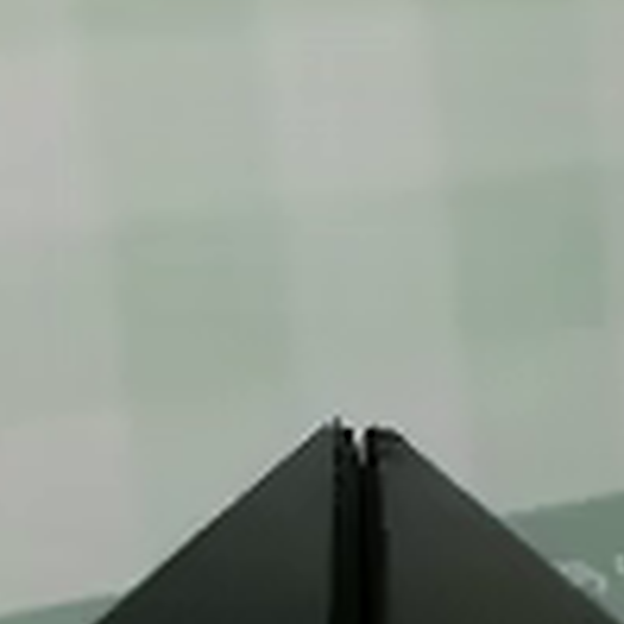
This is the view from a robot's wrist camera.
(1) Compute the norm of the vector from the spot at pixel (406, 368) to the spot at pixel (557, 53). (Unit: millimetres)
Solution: Estimated: 81 millimetres.
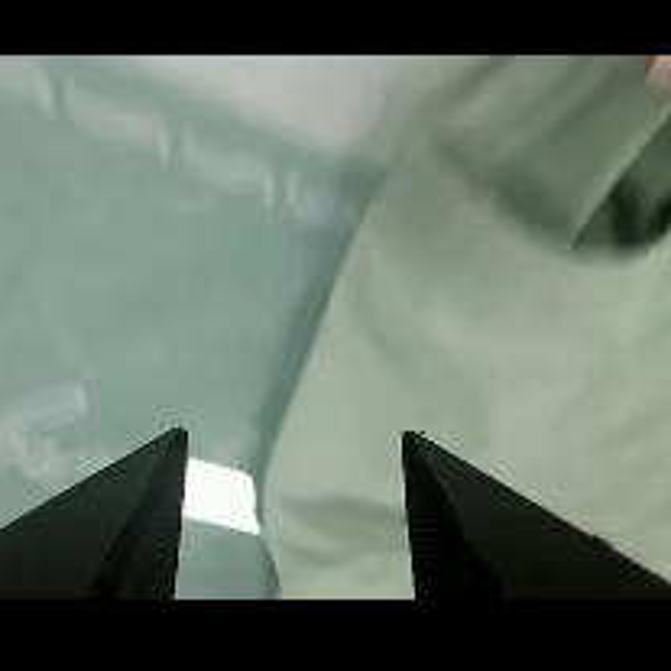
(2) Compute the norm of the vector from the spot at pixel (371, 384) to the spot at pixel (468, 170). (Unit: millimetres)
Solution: Estimated: 82 millimetres.
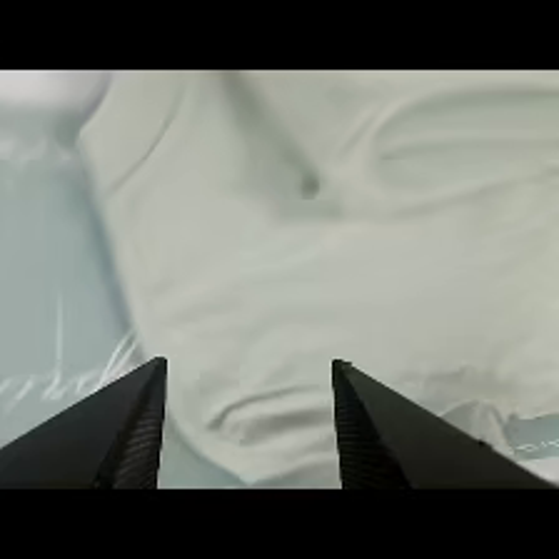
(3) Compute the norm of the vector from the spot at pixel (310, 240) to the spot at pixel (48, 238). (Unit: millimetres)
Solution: Estimated: 110 millimetres.
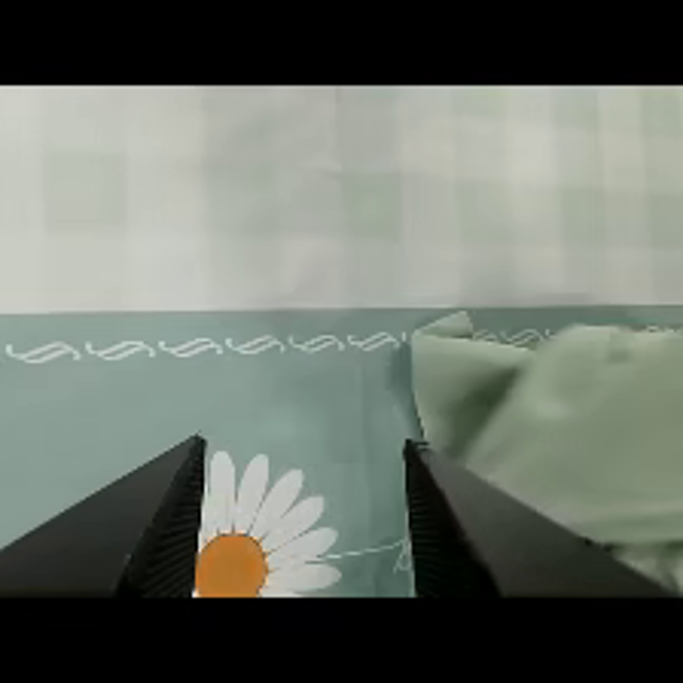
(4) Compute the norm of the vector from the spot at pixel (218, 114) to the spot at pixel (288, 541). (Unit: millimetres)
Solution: Estimated: 222 millimetres.
